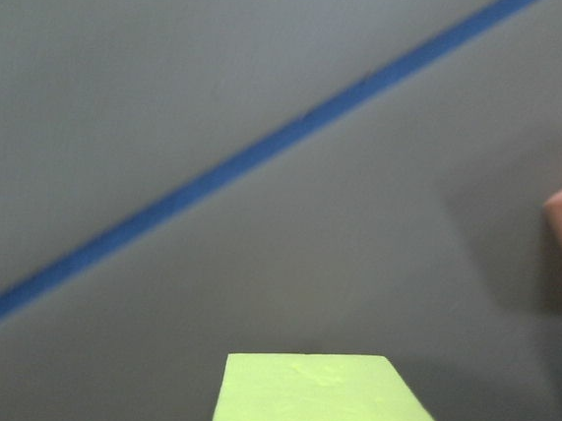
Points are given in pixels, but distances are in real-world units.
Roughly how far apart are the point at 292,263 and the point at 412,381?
0.074 m

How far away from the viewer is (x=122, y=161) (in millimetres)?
207

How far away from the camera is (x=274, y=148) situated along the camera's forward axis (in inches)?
8.22

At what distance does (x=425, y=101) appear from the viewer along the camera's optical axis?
0.697ft

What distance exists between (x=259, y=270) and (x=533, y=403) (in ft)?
0.445

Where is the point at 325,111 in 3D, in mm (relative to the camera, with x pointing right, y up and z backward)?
(20, 45, -211)

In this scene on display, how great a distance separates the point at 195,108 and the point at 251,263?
0.246 ft

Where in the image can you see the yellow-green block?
(321, 401)

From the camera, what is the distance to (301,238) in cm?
20.5

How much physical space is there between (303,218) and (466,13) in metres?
0.125

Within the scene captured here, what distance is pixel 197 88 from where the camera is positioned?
211mm

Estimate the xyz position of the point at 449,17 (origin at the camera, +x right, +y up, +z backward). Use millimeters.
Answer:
(80, 92, -217)

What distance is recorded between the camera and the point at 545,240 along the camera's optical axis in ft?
0.679

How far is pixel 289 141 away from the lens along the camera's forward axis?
20.9 cm

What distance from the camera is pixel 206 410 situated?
0.651ft
